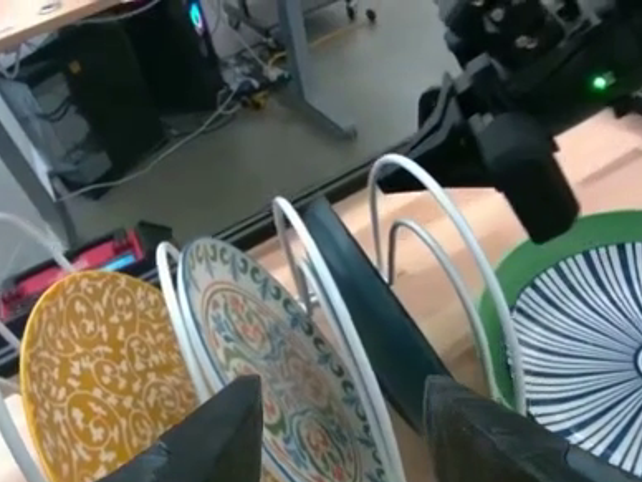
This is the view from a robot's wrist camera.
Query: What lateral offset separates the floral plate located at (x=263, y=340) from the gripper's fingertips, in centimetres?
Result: left 2.8 centimetres
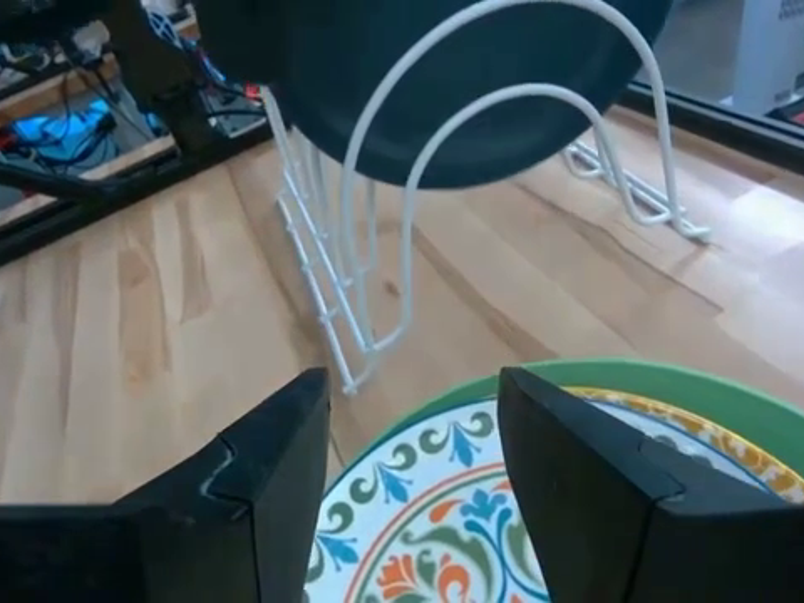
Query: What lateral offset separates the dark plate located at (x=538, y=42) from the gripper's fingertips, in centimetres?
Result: right 6.5 centimetres
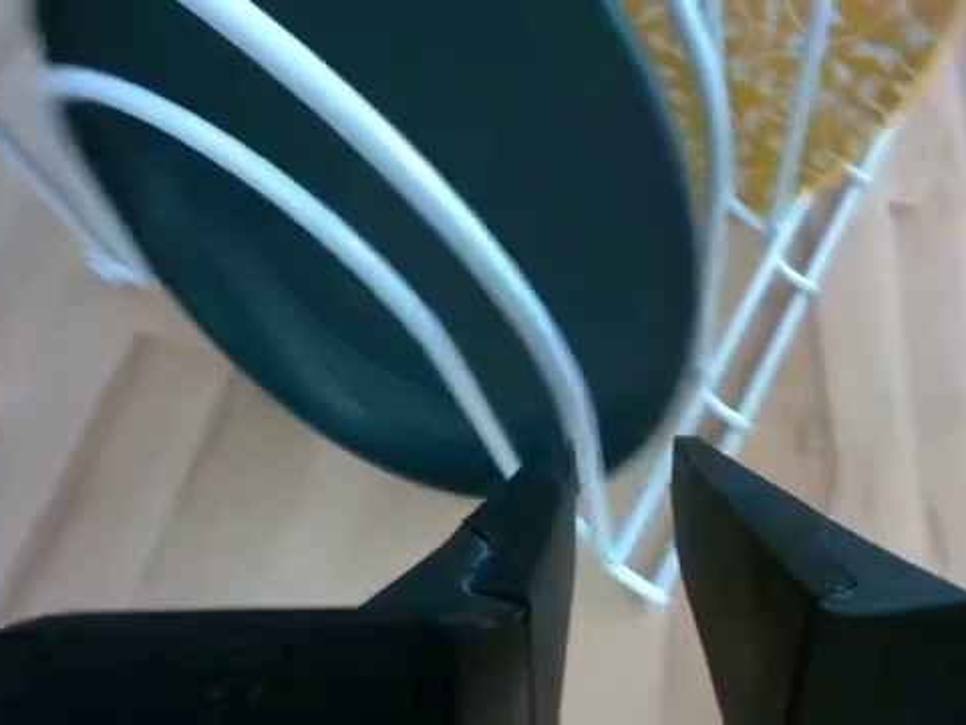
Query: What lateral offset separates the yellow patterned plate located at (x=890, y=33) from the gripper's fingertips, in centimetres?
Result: right 9.0 centimetres
